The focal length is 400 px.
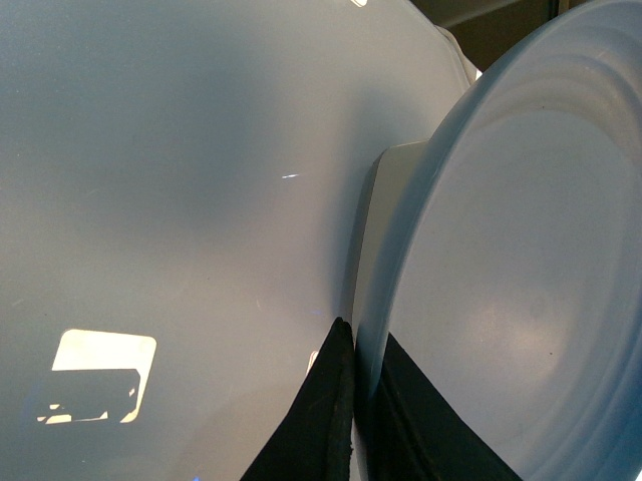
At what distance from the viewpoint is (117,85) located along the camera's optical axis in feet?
1.026

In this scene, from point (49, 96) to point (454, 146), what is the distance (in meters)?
0.311

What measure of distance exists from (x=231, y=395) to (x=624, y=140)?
1.136ft

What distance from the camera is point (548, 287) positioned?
6.16 inches

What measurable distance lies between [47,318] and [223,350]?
0.467 feet

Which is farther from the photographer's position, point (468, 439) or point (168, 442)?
point (168, 442)

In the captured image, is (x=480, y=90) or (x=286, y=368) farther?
(x=286, y=368)

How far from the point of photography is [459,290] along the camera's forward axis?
0.128m

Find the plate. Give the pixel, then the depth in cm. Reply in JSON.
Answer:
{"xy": [521, 261], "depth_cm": 14.3}

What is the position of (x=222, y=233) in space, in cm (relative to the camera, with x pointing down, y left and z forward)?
(-1.1, 9.1, 36.8)

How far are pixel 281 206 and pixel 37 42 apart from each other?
9.07 inches

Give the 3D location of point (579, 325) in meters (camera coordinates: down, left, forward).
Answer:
(0.035, -0.115, 0.176)

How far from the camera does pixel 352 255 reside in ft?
1.543

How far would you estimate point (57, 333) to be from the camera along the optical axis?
28.3cm

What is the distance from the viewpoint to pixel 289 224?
416 mm

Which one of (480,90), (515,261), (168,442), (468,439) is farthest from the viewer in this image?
(168,442)

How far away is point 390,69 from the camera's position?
0.519 metres

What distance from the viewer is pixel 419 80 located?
0.559 metres
